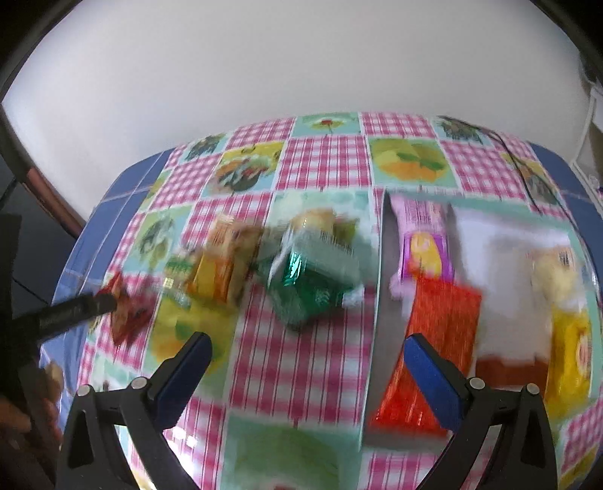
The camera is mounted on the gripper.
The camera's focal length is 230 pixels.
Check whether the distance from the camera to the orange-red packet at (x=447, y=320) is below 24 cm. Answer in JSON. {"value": true}
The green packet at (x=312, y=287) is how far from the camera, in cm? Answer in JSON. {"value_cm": 16.4}
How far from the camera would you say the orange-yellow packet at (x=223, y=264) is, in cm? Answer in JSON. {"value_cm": 19.8}
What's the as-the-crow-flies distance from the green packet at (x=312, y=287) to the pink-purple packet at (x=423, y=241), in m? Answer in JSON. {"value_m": 0.095}
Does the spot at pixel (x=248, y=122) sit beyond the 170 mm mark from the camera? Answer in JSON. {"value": true}
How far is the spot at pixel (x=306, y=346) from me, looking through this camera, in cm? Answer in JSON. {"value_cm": 18.3}
